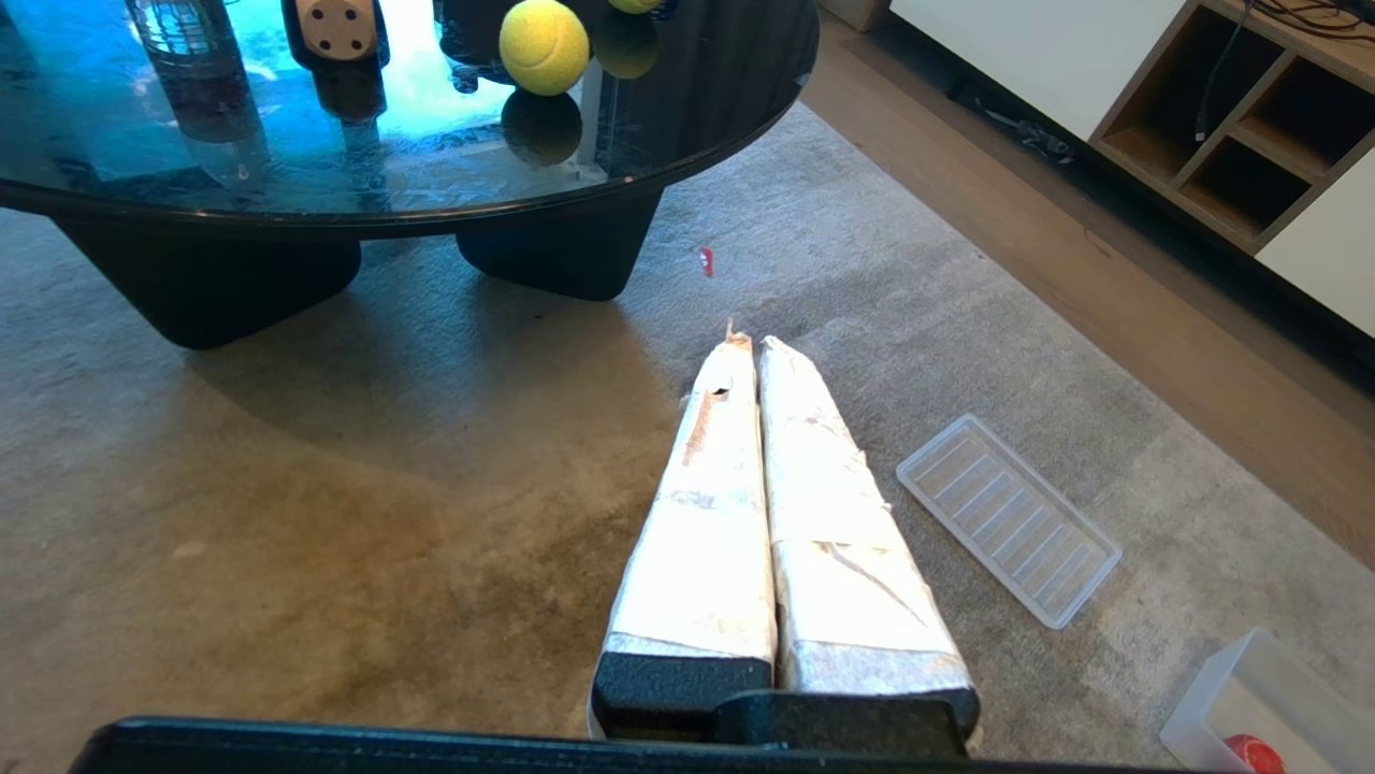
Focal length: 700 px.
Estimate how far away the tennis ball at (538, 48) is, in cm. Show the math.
Physical size ≈ 6.5 cm
Endpoints: (498, 48), (589, 48)
Apparent size = 589 - 498 = 91 px
Depth = focal length × physical size / apparent size = 700 × 6.5 / 91 = 50.0 cm
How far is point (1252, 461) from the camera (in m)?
1.092
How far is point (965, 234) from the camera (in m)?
1.324
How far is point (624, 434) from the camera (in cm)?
88.2
